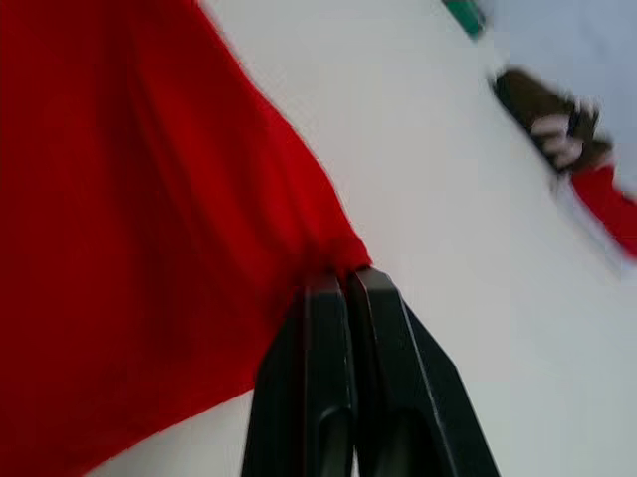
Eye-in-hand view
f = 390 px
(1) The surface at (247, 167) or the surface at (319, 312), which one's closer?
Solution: surface at (319, 312)
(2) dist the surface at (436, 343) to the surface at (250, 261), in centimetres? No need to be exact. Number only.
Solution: 5
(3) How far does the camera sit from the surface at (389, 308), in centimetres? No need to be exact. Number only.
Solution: 7
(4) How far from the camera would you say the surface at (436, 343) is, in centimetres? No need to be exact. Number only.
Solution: 7
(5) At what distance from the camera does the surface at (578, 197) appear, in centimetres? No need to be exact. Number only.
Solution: 45
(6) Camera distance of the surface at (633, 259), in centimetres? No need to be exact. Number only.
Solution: 45
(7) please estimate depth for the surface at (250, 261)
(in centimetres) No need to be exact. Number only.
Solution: 10
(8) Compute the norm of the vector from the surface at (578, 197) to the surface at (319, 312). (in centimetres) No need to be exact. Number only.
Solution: 48
